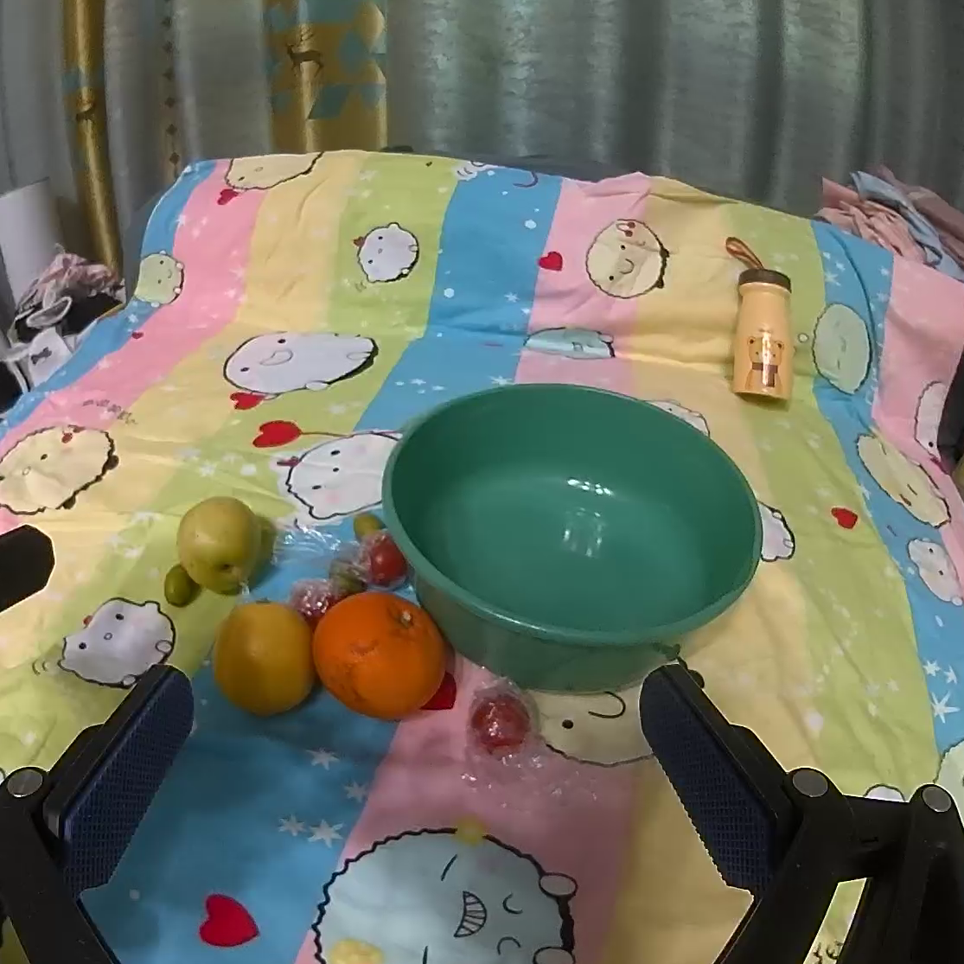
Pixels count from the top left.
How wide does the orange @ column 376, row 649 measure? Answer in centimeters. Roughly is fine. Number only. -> 6
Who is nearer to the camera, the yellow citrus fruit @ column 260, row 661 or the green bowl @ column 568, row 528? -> yellow citrus fruit
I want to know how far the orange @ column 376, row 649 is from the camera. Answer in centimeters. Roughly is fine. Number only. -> 23
